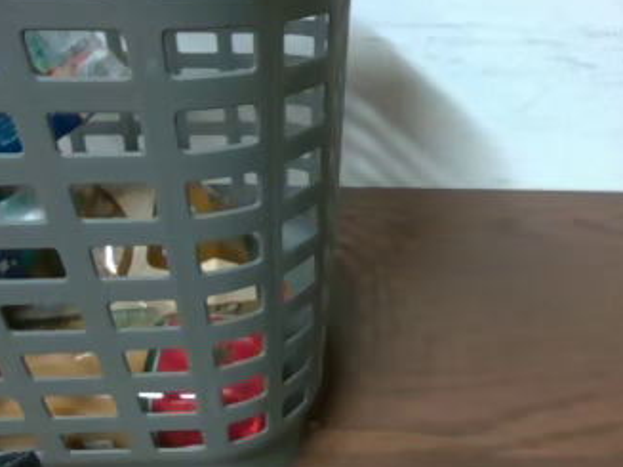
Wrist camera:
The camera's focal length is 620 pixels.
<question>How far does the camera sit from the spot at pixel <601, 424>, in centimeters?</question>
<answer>About 32 centimeters.</answer>
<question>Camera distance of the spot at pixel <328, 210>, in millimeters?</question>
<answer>About 247 millimeters.</answer>
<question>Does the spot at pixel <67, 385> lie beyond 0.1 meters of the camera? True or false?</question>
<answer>True.</answer>
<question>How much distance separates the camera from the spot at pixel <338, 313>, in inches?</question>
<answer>About 17 inches.</answer>
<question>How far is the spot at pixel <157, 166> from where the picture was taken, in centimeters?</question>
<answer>About 20 centimeters.</answer>
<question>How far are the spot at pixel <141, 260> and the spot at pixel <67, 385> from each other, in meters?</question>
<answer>About 0.06 meters.</answer>
